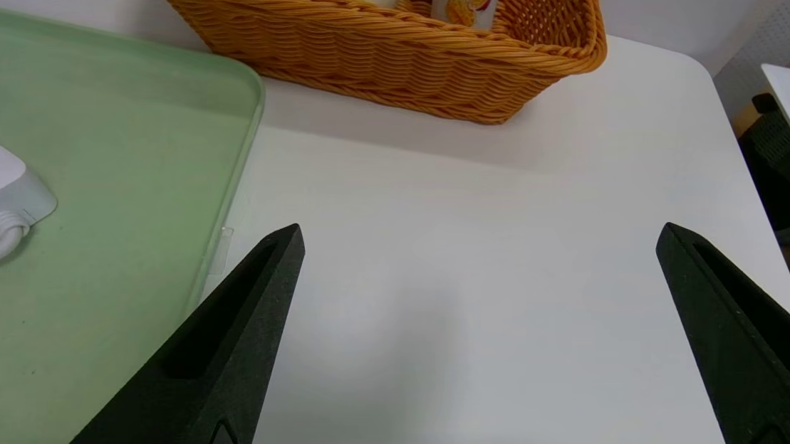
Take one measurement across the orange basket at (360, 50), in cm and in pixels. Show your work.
True size ≈ 23.8 cm
Opposite edges: (243, 61), (602, 61)
Apparent size = 602 − 243 = 359 px
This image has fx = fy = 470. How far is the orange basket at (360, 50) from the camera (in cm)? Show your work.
Distance = focal length × true size ÷ apparent size = 470 × 23.8 ÷ 359 = 31.2 cm
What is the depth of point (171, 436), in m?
0.07
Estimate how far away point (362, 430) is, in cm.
22.7
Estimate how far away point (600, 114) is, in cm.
40.0
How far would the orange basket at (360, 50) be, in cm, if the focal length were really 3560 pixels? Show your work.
Distance = focal length × true size ÷ apparent size = 3560 × 23.8 ÷ 359 = 236.0 cm
